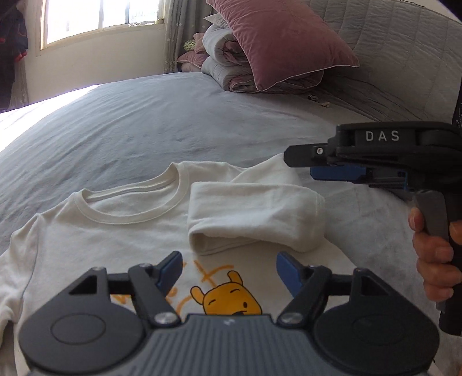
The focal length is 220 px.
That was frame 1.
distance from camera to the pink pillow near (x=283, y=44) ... 22.1 in
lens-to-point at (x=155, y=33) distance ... 63.6 in
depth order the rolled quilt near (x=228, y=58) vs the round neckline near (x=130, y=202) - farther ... the rolled quilt
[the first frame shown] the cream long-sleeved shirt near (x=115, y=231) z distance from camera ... 8.5 in
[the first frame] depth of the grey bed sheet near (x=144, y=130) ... 16.9 in
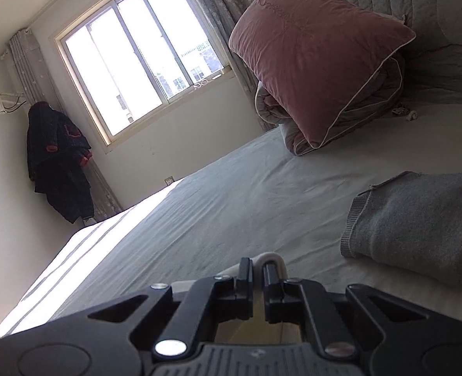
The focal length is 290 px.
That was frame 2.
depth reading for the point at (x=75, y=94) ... 97.8 in
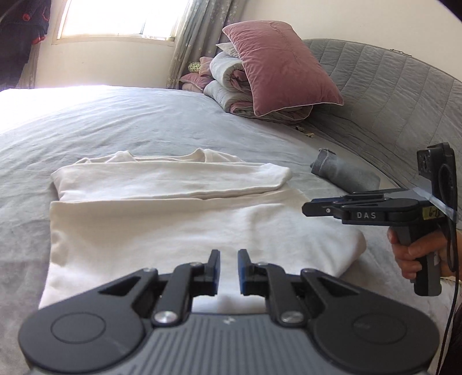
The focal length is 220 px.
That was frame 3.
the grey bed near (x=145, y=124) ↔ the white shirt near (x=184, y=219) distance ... 15.4 in
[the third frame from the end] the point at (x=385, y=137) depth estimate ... 3.5 in
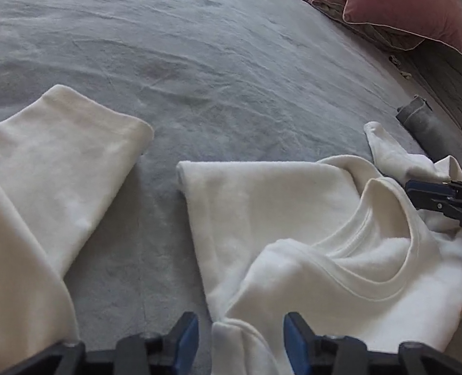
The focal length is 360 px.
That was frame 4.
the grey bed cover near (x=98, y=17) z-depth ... 12.5 in
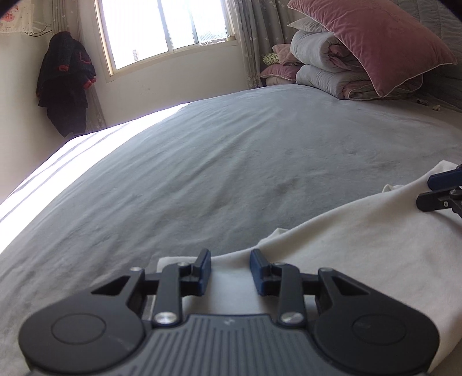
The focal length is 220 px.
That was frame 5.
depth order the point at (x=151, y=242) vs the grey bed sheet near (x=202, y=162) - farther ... the grey bed sheet near (x=202, y=162)
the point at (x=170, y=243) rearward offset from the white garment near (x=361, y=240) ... 2.8 in
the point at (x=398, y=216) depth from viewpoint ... 5.5 in
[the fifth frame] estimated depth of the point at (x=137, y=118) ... 81.1 in
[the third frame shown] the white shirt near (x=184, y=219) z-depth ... 9.5 in
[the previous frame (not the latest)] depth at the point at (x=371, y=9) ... 34.7 in
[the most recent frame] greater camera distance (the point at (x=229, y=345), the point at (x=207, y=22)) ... the point at (x=207, y=22)
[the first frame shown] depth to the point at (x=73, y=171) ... 11.8 in
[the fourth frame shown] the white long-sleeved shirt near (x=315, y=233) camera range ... 9.1 in
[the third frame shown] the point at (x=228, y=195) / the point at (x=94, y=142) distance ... 11.6 in
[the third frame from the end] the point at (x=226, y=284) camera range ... 6.9 in
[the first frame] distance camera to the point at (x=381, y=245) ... 8.9 in
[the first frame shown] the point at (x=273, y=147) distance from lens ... 15.8 in
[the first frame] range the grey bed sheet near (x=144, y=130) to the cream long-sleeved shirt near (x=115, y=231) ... 11.5 in
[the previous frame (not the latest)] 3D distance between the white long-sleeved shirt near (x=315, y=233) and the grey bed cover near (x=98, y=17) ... 11.5 in
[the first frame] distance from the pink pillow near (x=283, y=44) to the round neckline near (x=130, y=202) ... 27.0 in
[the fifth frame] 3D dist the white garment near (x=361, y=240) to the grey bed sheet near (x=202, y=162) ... 10.9 in
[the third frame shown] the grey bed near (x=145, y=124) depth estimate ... 20.1 in
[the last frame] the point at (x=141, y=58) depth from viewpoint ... 72.0 in
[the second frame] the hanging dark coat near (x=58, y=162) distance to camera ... 88.5 in
